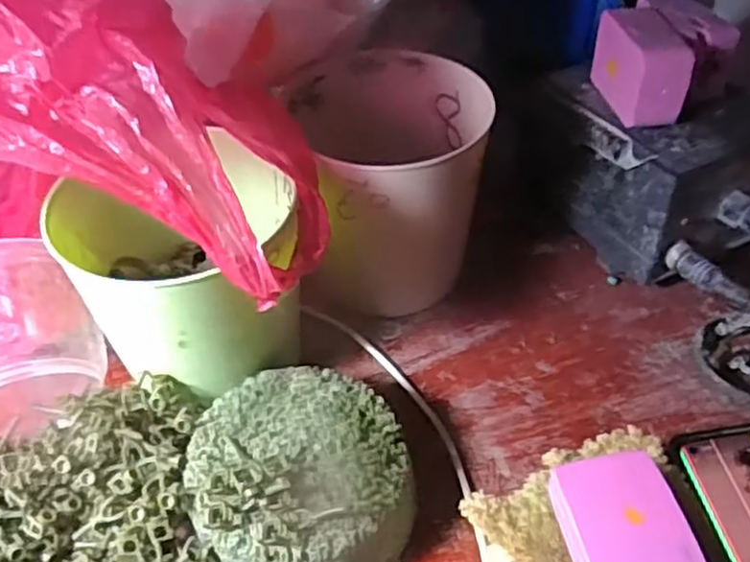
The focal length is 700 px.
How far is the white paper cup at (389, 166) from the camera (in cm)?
41.4
